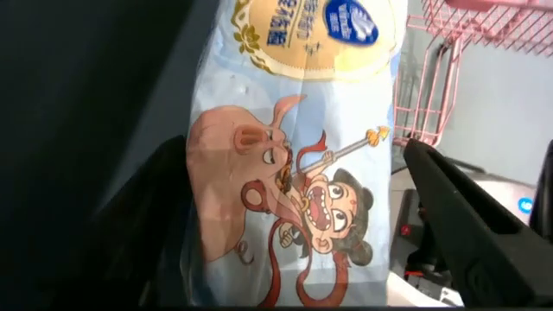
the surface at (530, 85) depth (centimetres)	108.3
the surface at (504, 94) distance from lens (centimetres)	108.3
